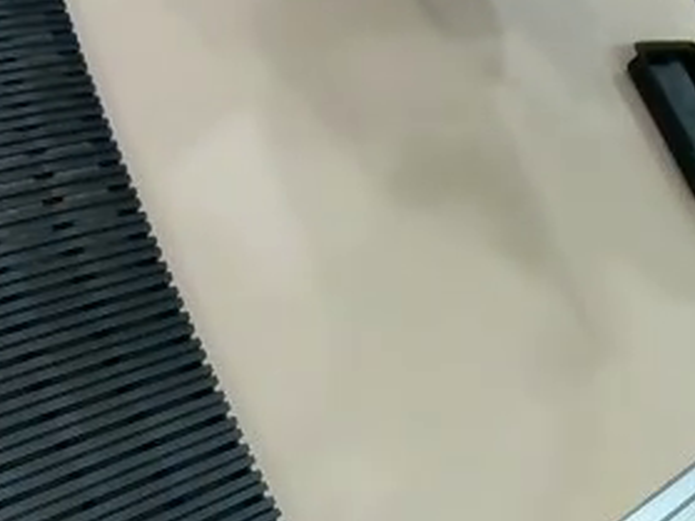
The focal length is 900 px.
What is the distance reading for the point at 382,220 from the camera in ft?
2.075

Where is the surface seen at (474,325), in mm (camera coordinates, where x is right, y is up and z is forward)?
(90, -46, 638)

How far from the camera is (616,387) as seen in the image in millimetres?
691

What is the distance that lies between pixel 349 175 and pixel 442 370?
5.91 inches

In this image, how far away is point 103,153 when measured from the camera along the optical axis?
50.9 cm

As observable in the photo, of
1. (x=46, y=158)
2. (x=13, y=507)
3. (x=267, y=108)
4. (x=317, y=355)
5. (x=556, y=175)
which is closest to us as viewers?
(x=13, y=507)

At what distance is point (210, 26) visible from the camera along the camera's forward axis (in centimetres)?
62.3

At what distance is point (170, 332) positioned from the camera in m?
0.484

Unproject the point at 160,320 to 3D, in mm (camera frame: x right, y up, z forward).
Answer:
(-102, -31, 484)

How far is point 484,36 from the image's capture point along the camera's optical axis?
79.2 cm

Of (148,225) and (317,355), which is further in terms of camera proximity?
(317,355)

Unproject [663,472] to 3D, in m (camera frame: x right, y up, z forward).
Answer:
(0.253, -0.170, 0.681)

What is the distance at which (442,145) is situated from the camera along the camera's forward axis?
0.697m

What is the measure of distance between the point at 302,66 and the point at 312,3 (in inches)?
2.66

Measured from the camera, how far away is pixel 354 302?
1.932ft

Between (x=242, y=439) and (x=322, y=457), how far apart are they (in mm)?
68

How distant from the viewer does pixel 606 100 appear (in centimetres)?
85.7

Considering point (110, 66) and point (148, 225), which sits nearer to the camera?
point (148, 225)

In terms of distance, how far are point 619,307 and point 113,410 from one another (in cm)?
45.4

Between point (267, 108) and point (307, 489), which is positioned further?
point (267, 108)

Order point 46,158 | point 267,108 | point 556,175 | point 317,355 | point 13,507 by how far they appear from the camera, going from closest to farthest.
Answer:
point 13,507 < point 46,158 < point 317,355 < point 267,108 < point 556,175

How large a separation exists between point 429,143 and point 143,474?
1.183 ft

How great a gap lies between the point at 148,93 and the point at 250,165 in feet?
0.271
